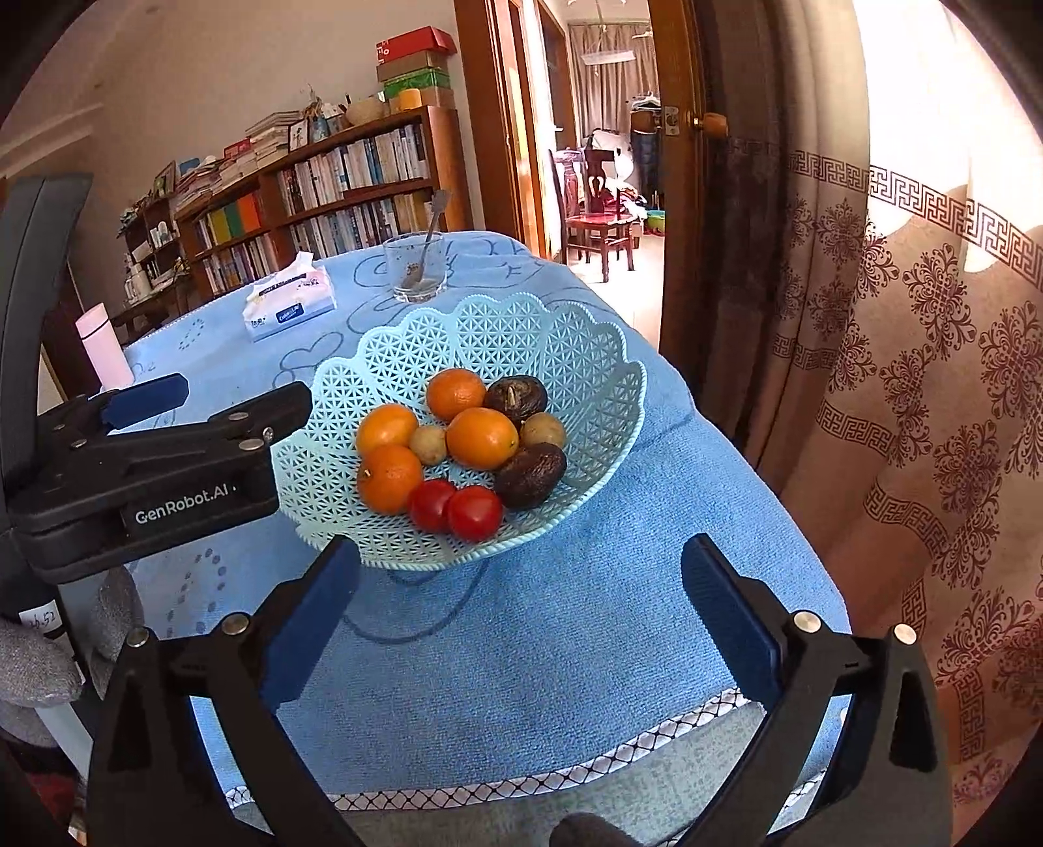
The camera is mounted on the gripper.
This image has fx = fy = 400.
How far should the jaws open to grab the cherry tomato @ (476, 510)? -> 2.6cm.
I'm wondering how far the cherry tomato @ (476, 510) is from the small yellow fruit @ (429, 439). -> 6.2cm.
Checking: how far is the pale-blue lattice plastic basket from my camera right now? -> 25.2cm.
Work out how far the small yellow fruit @ (429, 439) is from the camera's viewpoint. -> 22.4cm.
